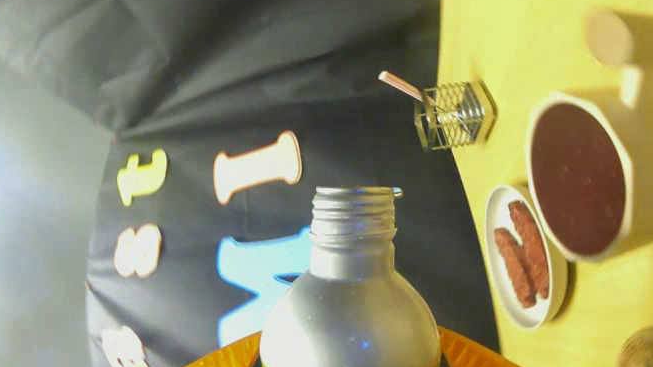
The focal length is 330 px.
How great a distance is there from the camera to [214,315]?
2.251 feet

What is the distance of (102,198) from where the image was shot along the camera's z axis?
108.8 centimetres

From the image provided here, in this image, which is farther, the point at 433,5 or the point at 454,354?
the point at 433,5

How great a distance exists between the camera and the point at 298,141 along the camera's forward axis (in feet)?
2.908

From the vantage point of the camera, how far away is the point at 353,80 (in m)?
0.908

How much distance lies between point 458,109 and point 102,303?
3.823 ft

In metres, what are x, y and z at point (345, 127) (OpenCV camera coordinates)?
(0.049, -0.172, 0.863)

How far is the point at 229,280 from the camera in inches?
28.49

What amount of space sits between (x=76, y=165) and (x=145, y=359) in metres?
0.880

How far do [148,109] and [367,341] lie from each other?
4.079 ft

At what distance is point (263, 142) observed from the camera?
0.928 m

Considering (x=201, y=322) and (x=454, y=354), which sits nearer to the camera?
(x=454, y=354)

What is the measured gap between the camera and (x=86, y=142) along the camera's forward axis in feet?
3.551

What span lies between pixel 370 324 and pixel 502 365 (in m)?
0.054

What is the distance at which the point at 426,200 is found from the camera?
681 mm

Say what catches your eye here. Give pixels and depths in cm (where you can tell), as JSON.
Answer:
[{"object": "cream cup", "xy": [636, 170]}, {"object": "silver bottle", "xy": [349, 345], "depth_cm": 8.2}, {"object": "white dish", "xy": [526, 257]}]

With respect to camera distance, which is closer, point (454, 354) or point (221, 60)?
point (454, 354)

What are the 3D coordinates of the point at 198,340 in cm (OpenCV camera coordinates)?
(-31.7, 42.7, 66.2)
